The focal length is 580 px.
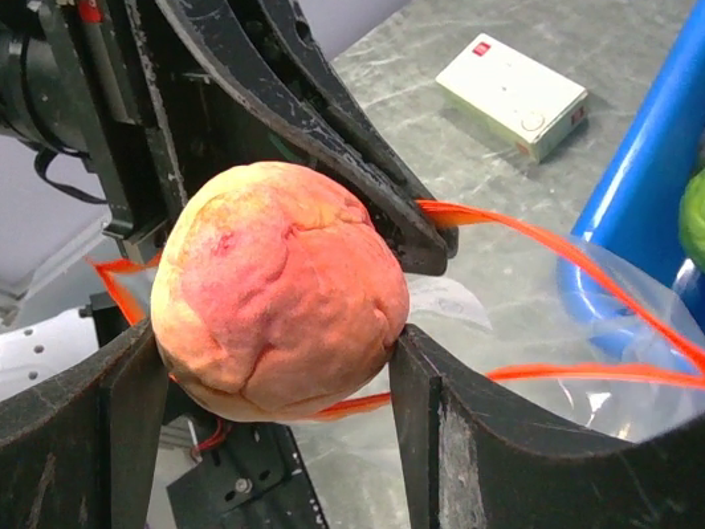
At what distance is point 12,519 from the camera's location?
0.068 m

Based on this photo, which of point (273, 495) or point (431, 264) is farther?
point (273, 495)

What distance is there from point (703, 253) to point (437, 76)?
31.2 centimetres

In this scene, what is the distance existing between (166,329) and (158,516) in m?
0.433

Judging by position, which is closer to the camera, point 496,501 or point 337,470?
point 496,501

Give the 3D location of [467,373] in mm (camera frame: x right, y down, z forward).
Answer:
(20, 20, 106)

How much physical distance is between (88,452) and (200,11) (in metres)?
0.109

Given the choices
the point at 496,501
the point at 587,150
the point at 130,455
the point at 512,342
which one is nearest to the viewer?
the point at 496,501

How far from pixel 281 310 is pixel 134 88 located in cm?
8.0

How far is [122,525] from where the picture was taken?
11.0 centimetres

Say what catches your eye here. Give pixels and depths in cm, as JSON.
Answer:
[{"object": "peach", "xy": [276, 267], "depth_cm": 11.8}, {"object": "small white box", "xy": [514, 94], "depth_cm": 46.0}]

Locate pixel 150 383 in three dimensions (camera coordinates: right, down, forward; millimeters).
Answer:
(-48, 28, 132)

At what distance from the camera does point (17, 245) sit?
2.132 ft

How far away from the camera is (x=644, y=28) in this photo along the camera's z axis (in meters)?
0.476

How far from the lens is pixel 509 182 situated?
47.2 cm

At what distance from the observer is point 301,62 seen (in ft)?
0.553

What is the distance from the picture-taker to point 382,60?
58.2cm

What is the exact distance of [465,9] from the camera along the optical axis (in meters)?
0.562
